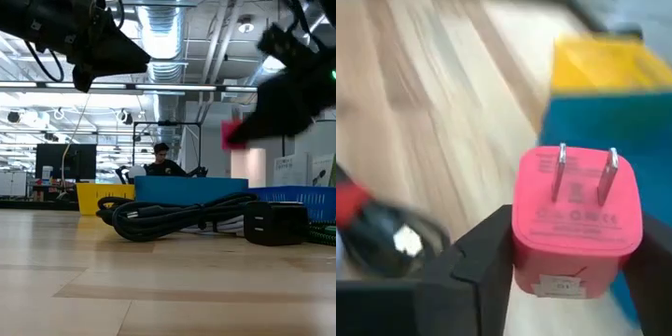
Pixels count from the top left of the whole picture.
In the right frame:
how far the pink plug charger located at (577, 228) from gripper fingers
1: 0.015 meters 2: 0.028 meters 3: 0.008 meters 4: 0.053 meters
2

